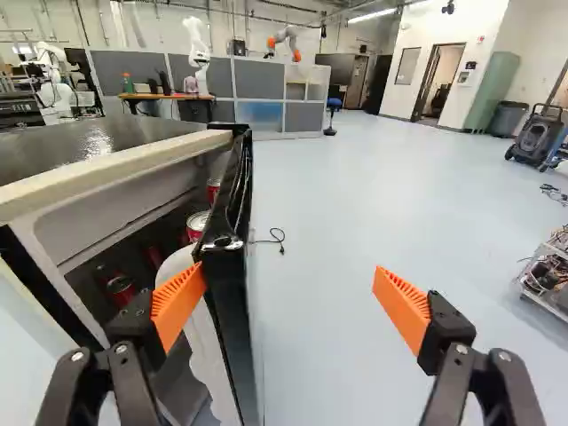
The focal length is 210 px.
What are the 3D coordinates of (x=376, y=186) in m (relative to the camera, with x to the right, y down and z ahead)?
(0.924, -0.410, 2.350)

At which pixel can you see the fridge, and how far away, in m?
(63, 148), 0.329 m

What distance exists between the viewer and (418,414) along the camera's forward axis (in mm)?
702

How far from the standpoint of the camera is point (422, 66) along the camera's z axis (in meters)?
6.112

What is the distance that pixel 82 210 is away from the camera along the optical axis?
322 millimetres

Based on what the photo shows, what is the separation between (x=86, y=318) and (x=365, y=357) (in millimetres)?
903

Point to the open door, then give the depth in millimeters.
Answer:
(228,298), 178 millimeters

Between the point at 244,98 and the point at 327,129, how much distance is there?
1852 mm

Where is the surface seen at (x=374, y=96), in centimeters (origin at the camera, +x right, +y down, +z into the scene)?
(303.7, -483.1, 792.8)

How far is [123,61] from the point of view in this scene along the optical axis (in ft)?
7.830

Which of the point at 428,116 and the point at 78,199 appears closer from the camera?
the point at 78,199

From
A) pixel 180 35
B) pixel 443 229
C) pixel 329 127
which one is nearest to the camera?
pixel 443 229

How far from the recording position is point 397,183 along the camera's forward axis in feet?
8.184

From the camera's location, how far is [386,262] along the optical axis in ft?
4.411

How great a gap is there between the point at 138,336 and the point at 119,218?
0.379 meters

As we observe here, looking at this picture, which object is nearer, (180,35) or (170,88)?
(170,88)

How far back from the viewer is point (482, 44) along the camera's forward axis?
187.64 inches

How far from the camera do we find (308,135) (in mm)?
4199

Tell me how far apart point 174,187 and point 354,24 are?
10079 millimetres
